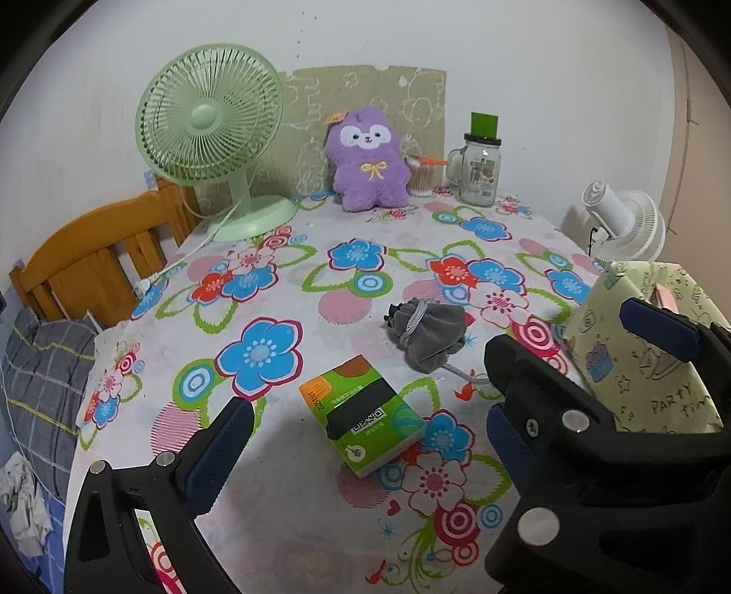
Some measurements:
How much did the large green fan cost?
I can't tell the fan's price from the photo.
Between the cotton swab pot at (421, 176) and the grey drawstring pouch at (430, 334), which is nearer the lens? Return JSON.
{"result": "grey drawstring pouch"}
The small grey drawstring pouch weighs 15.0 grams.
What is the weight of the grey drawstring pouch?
The grey drawstring pouch weighs 15.0 grams.
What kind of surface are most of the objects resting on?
A table with a floral tablecloth.
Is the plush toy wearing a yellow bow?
Yes, it is.
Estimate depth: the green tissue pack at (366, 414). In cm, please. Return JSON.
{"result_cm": 16.5}
